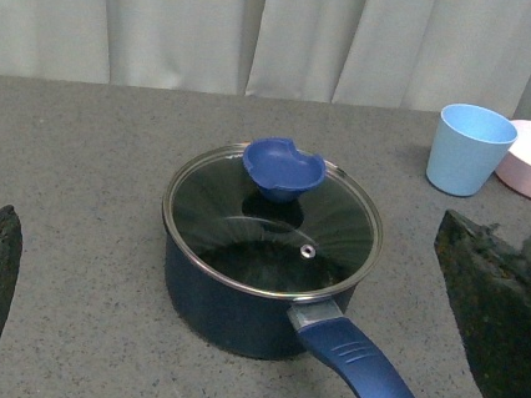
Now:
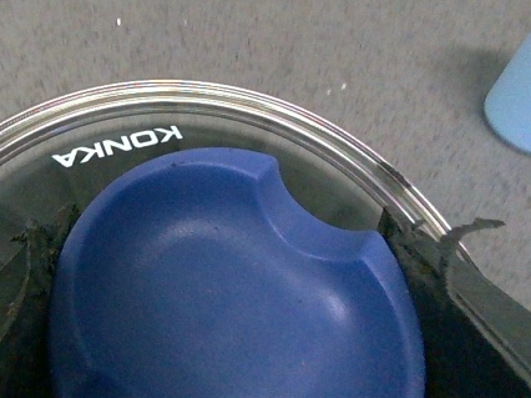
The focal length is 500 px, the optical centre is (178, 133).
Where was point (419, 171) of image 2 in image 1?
[386, 200]
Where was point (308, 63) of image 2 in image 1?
[323, 150]
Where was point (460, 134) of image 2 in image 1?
[411, 185]
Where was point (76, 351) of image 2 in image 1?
moved
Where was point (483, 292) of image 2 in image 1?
on the gripper
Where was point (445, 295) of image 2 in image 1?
on the gripper
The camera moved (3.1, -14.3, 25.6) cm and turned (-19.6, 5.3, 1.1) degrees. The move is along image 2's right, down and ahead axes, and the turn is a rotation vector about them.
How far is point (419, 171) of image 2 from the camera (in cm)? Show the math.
Same point in image 1: (386, 200)
Lens distortion: small
Corrected for the turn = (386, 200) rotated by (19.6, -5.3, -1.1) degrees = (335, 24)
Parallax in y = 24 - 171 = -147 px
Pixels from centre = 24 - 133 = -109 px
Depth = (focal length * move down - pixels from centre * move ahead) / parallax = (500 * (-14.3) - (-109) * 25.6) / (-147) = (-7150 - (-2790.4)) / (-147) = -4359.6 / (-147) = 29.7 cm
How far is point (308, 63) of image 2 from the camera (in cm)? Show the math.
Same point in image 1: (323, 150)
Lens distortion: small
Corrected for the turn = (323, 150) rotated by (19.6, -5.3, -1.1) degrees = (278, -27)
Parallax in y = -27 - 63 = -90 px
Pixels from centre = -27 - 133 = -160 px
Depth = (focal length * move down - pixels from centre * move ahead) / parallax = (500 * (-14.3) - (-160) * 25.6) / (-90) = (-7150 - (-4096)) / (-90) = -3054 / (-90) = 33.9 cm
